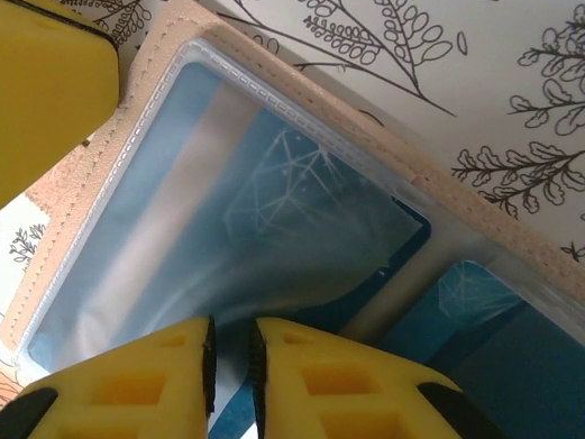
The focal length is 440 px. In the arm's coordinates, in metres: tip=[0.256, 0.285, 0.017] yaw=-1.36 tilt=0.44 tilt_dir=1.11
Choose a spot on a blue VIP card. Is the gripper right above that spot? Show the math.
Blue VIP card: pixel (471, 329)
Spot straight below the gripper: (237, 331)
Error right in the picture ~ 0.044 m
Error up in the picture ~ 0.011 m
Picture right, in the arm's axes = (cos(yaw), sin(yaw)) = (cos(-1.36), sin(-1.36)) = (0.209, -0.978)
Picture up, in the arm's axes = (-sin(yaw), cos(yaw)) = (0.978, 0.209)
Move = error right * picture right + error up * picture up = 0.044 * (0.209, -0.978) + 0.011 * (0.978, 0.209) = (0.020, -0.041) m
New position = tip + move = (0.256, 0.285) + (0.020, -0.041) = (0.276, 0.244) m
Distance to move = sqrt(0.020**2 + (-0.041)**2) = 0.046 m
Lined up (within 0.02 m)? 0.046 >= 0.02, so no
